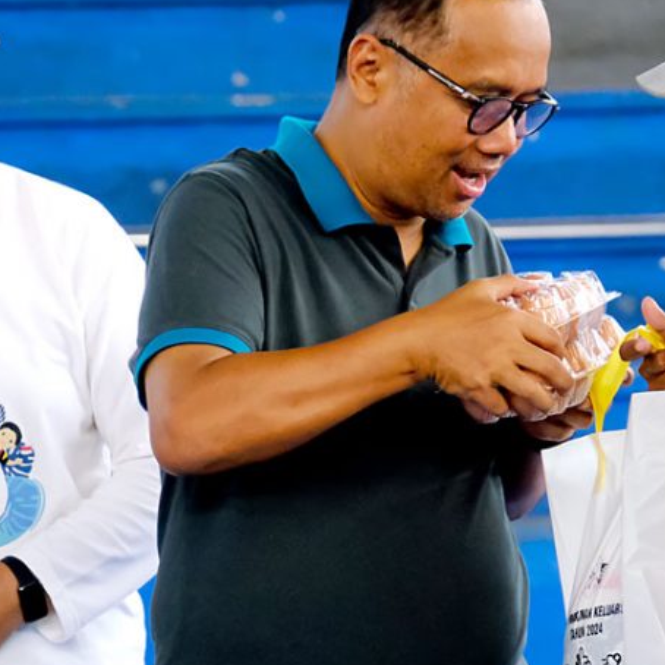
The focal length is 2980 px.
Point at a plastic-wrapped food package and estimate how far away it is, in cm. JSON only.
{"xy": [574, 324], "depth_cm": 250.7}
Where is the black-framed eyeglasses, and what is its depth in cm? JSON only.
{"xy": [489, 106], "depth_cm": 251.9}
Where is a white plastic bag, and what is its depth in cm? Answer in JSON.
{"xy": [646, 579], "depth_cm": 246.0}
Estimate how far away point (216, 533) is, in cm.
247.4
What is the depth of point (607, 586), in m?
2.492
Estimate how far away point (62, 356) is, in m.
2.898
